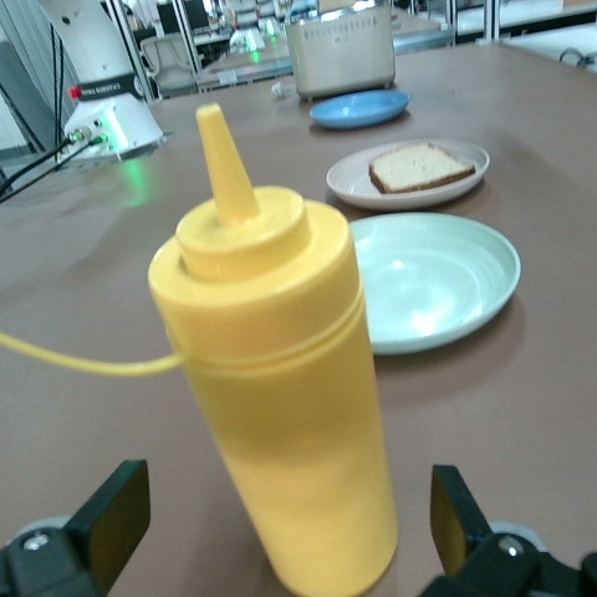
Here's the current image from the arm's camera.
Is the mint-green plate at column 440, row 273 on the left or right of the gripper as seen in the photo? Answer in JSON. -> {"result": "right"}
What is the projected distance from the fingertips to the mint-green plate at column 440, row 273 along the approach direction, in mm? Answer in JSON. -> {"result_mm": 250}
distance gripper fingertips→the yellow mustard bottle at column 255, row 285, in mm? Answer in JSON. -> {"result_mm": 76}
